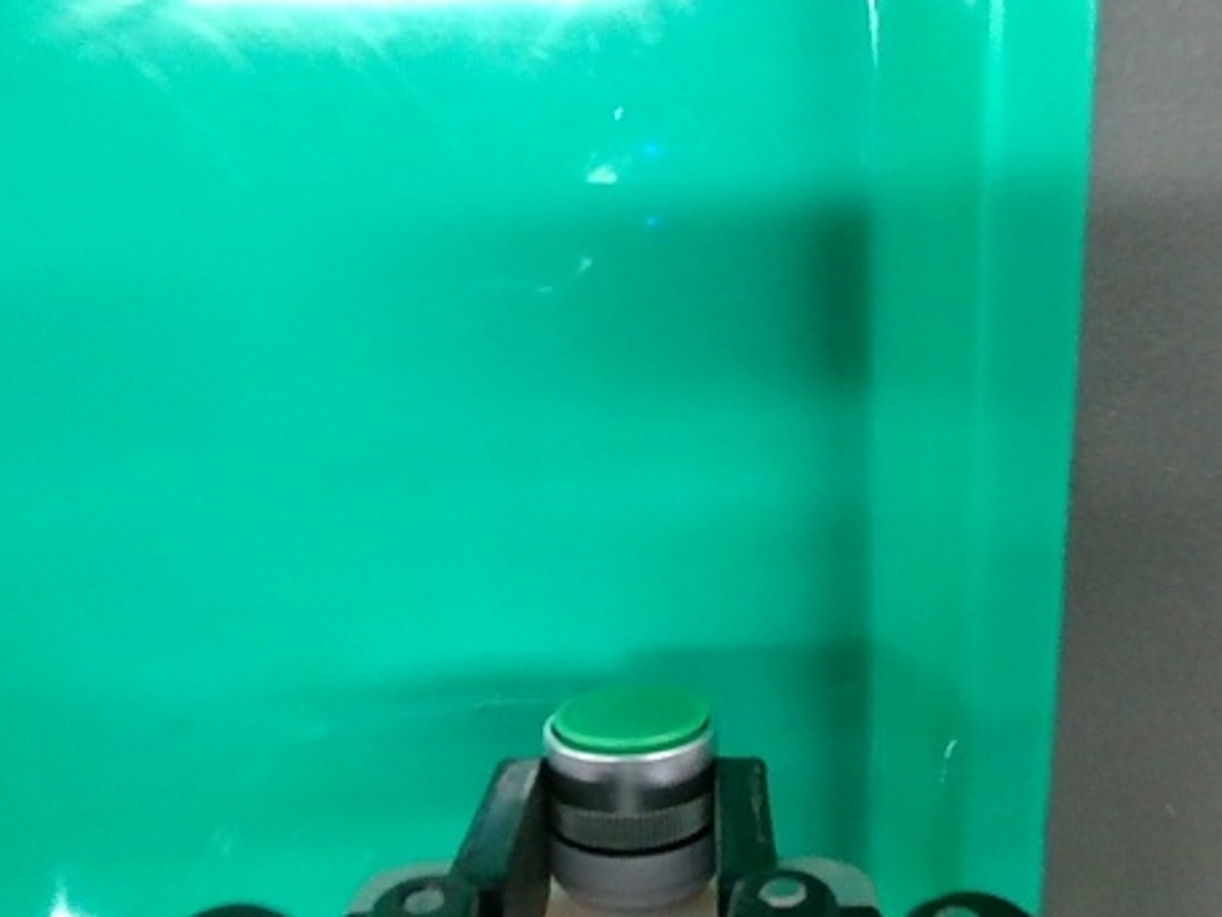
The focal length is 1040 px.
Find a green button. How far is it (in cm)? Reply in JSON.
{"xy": [627, 717], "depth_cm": 15.1}
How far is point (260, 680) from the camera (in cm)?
19.3
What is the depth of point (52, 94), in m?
0.159
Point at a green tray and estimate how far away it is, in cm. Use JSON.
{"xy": [442, 276], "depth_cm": 16.8}
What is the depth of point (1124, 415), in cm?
17.7
